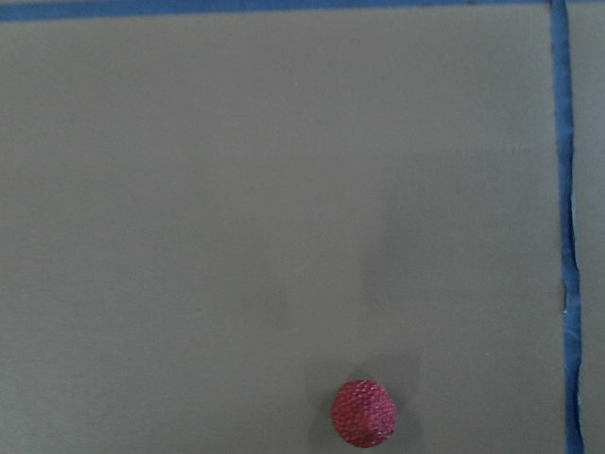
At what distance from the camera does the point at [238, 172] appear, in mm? 228 millimetres
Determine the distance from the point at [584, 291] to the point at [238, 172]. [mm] 197 millimetres
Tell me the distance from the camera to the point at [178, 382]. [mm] 226 millimetres
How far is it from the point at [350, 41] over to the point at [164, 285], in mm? 159 millimetres
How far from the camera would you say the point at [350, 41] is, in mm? 230 millimetres
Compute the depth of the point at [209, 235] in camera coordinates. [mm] 227 millimetres
